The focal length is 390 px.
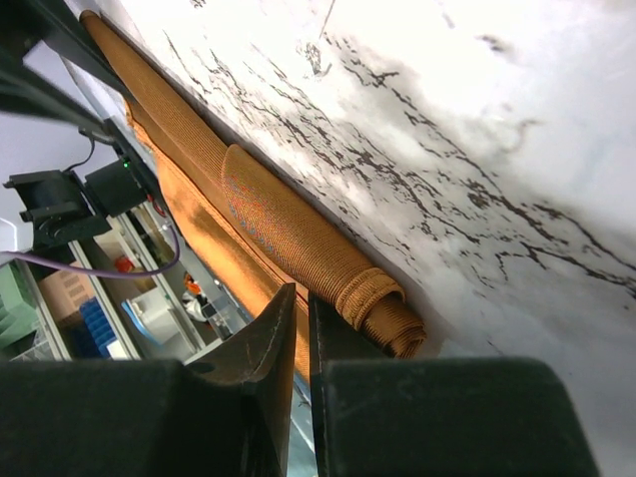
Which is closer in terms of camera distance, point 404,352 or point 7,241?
point 404,352

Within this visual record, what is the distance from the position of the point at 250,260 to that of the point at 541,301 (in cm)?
16.6

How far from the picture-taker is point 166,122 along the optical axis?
164 mm

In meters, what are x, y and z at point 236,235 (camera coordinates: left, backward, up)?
(0.040, -0.196, 0.001)

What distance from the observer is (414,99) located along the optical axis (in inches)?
2.41

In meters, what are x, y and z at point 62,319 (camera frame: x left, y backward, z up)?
(1.487, -2.272, -0.470)

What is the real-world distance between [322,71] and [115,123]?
0.519 metres

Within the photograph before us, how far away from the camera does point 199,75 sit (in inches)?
5.35

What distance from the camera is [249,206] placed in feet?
0.409

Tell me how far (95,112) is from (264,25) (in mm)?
674

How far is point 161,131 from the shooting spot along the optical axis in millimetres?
223

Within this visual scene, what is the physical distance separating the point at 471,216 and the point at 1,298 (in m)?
2.862

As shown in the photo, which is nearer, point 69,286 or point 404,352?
point 404,352

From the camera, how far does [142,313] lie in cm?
220.0

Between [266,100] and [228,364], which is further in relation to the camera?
[266,100]

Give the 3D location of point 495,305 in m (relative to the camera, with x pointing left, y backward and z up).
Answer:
(-0.033, -0.072, -0.012)

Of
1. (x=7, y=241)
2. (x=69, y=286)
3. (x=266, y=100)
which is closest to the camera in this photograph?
(x=266, y=100)

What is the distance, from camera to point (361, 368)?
0.111 feet

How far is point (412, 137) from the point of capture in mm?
66

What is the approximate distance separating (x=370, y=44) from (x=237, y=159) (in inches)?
3.05

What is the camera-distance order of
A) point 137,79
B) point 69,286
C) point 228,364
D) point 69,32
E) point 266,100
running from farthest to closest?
point 69,286 → point 69,32 → point 137,79 → point 266,100 → point 228,364

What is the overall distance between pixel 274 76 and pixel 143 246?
2.606 metres

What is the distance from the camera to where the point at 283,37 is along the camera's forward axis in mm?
81
